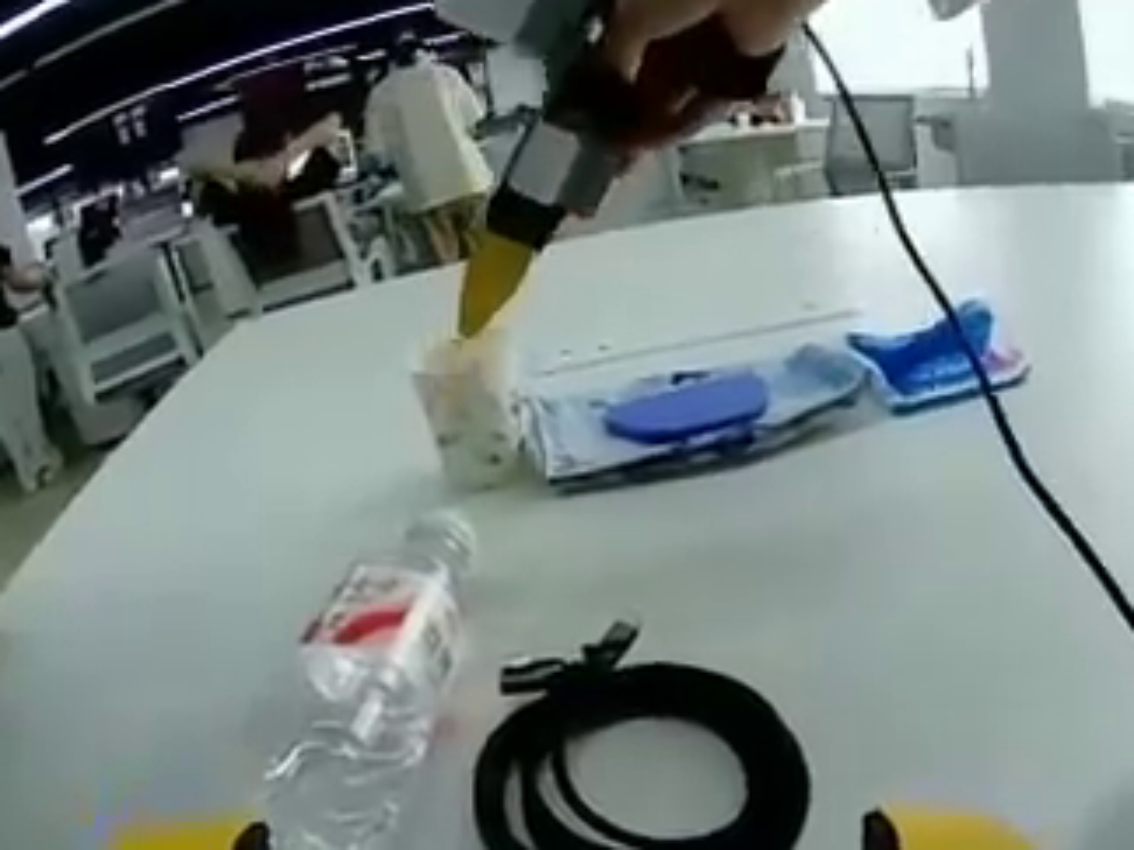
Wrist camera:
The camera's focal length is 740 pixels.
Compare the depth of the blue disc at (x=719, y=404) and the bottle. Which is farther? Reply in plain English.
The blue disc is further away.

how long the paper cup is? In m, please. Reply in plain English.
0.094 m or so.

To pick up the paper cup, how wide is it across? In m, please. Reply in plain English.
0.049 m wide.

